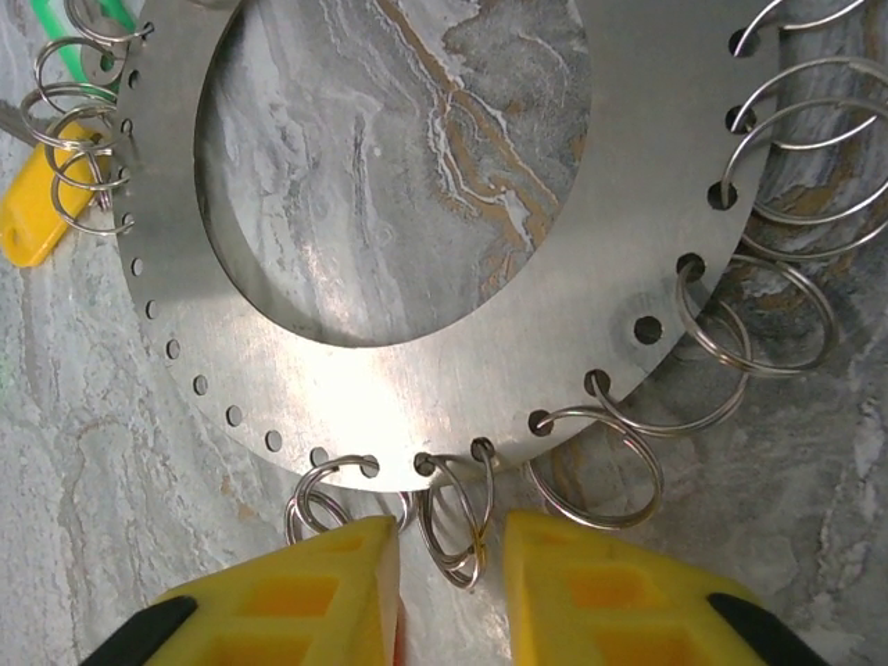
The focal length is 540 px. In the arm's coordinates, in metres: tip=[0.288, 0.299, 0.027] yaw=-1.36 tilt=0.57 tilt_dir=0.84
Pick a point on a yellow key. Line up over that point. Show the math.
Yellow key: at (35, 215)
Going straight down, the gripper lands at: (470, 520)
Offset right in the image ≈ -0.121 m
Offset up in the image ≈ 0.070 m
Image right, in the arm's axes = (cos(yaw), sin(yaw)) = (cos(-1.36), sin(-1.36)) = (0.209, -0.978)
Image up, in the arm's axes = (-sin(yaw), cos(yaw)) = (0.978, 0.209)
Move = offset right × image right + offset up × image up = -0.121 × (0.209, -0.978) + 0.070 × (0.978, 0.209) = (0.043, 0.133) m
New position = tip + move = (0.288, 0.299) + (0.043, 0.133) = (0.331, 0.432) m
Distance to move = √(0.043² + 0.133²) = 0.140 m
Lined up before the move (within 0.02 m)? 0.140 ≥ 0.02, so no
